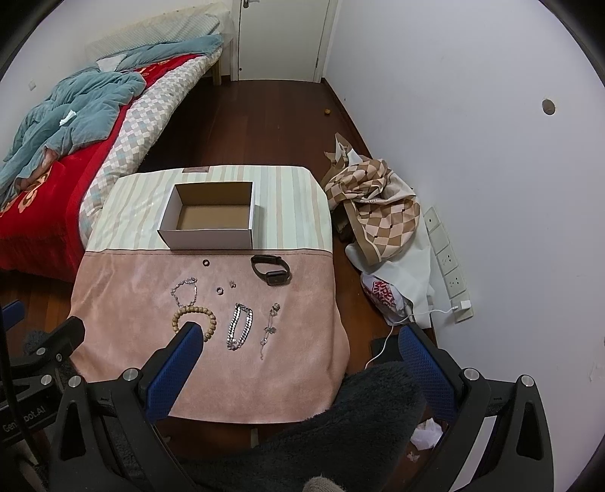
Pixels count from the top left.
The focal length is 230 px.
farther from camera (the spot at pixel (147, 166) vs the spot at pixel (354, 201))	The spot at pixel (147, 166).
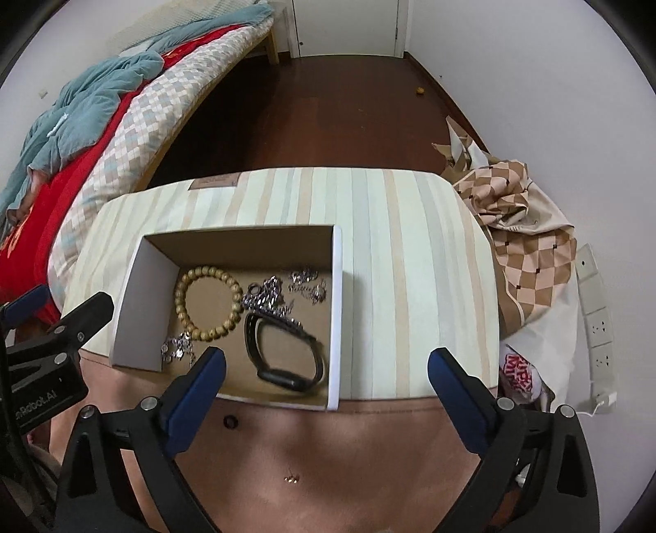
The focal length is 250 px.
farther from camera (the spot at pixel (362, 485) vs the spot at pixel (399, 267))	The spot at pixel (399, 267).
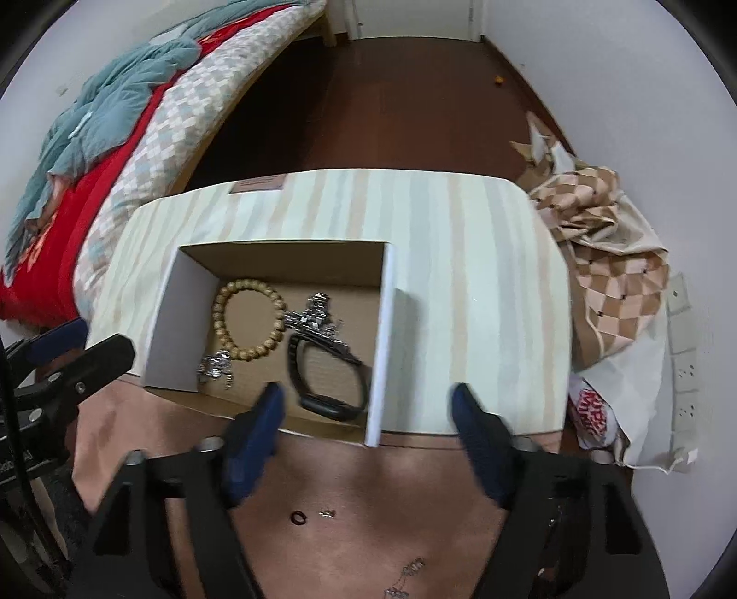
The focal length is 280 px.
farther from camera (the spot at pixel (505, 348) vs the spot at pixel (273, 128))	The spot at pixel (273, 128).
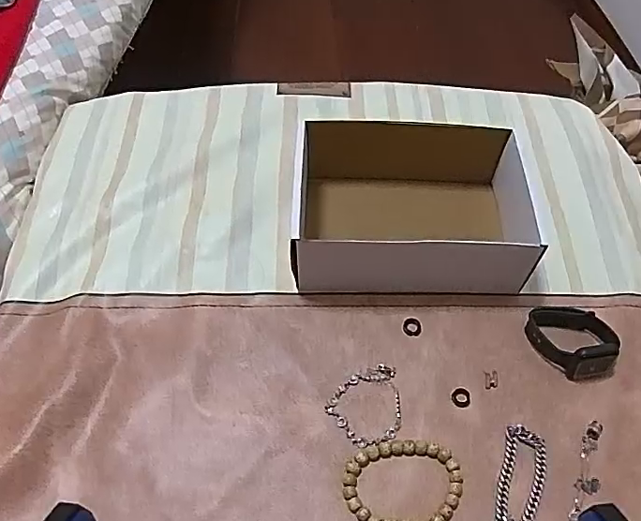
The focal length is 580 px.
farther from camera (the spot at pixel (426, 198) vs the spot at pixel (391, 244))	The spot at pixel (426, 198).
